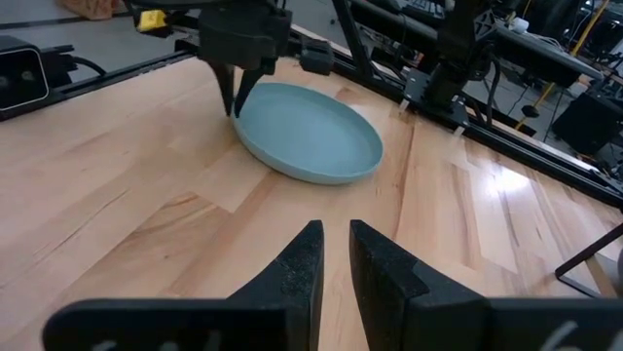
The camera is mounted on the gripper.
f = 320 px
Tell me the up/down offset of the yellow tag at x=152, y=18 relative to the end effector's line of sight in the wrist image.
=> up: 9.0 centimetres
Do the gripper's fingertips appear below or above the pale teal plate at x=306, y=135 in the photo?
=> below
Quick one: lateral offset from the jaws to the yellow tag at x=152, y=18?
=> left: 14.7 centimetres
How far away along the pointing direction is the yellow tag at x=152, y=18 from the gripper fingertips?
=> roughly 20.4 centimetres
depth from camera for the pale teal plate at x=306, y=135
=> roughly 38.2 centimetres
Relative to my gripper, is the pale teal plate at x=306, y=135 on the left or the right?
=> left
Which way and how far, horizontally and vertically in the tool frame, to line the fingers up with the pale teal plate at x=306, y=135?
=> left: 1.6 centimetres and down: 3.0 centimetres
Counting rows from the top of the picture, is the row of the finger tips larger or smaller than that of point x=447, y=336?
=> smaller
